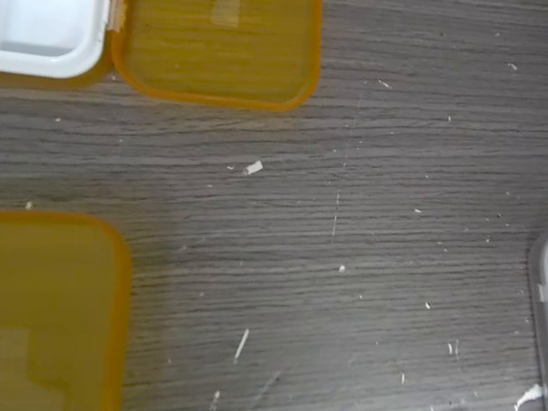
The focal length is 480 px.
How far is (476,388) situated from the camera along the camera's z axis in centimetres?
17.5

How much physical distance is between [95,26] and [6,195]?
2.26 inches

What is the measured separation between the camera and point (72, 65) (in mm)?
158

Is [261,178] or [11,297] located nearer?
[11,297]

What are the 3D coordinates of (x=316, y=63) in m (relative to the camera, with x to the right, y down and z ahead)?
(0.017, -0.051, 0.180)

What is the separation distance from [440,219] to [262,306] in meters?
0.075

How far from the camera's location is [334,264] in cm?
17.5

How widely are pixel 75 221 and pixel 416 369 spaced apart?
0.407ft

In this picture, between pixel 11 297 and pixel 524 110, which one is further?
pixel 524 110

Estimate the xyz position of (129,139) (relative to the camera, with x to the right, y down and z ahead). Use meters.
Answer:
(-0.048, -0.022, 0.171)

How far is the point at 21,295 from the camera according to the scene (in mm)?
152

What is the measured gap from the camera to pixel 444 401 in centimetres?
17.3

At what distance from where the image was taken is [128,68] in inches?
6.75

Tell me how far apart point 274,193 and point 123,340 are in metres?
0.065

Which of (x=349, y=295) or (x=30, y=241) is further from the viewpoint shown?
(x=349, y=295)

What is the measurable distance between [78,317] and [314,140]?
95mm

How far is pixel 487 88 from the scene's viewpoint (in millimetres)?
193

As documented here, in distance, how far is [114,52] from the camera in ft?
0.545

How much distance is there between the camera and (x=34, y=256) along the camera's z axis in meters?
0.153

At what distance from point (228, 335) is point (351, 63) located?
0.106 m

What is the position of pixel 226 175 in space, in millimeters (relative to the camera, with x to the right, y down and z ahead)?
(-15, -11, 174)

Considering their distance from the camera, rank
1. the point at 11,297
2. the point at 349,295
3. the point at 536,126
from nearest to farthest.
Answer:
the point at 11,297, the point at 349,295, the point at 536,126

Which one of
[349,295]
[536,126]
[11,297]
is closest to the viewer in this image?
[11,297]
